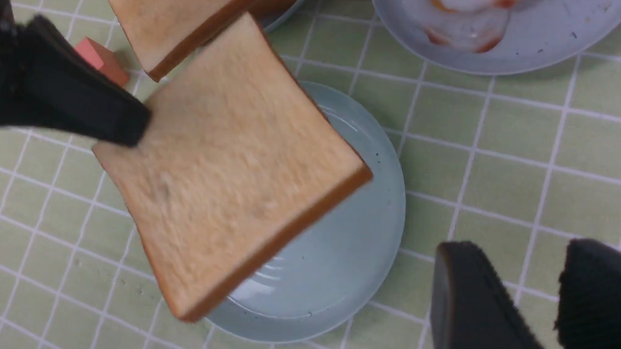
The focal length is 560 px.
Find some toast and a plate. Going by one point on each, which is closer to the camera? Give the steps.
Toast: at (241, 167), depth: about 29.0 cm
Plate: at (562, 20), depth: about 37.9 cm
Comparison: 29.0 < 37.9
Closer: toast
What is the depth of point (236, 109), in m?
0.300
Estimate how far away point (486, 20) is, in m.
0.392
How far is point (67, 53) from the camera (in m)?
0.301
